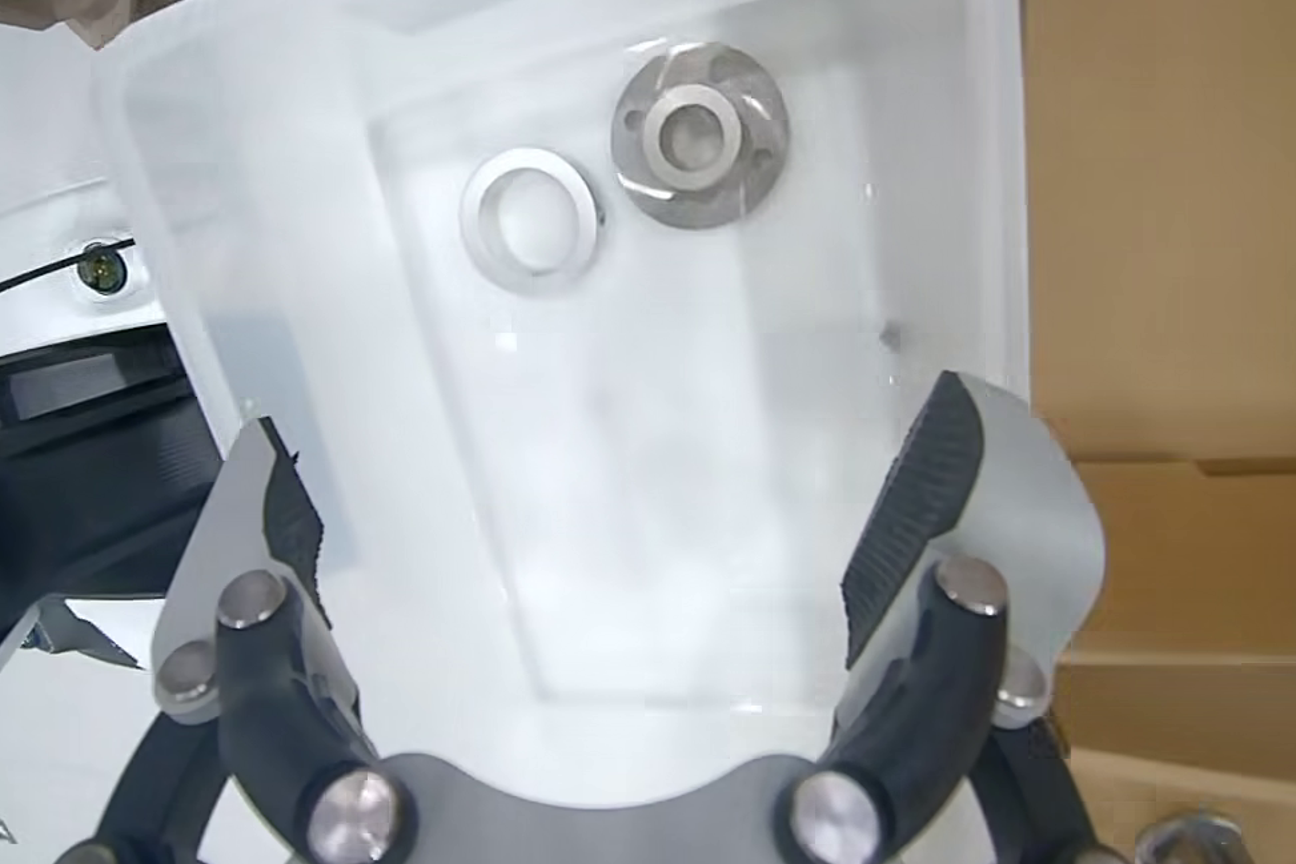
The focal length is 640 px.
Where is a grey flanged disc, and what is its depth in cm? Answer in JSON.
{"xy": [701, 136], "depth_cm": 21.3}
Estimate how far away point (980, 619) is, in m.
0.072
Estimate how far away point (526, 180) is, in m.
0.228
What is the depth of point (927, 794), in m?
0.061
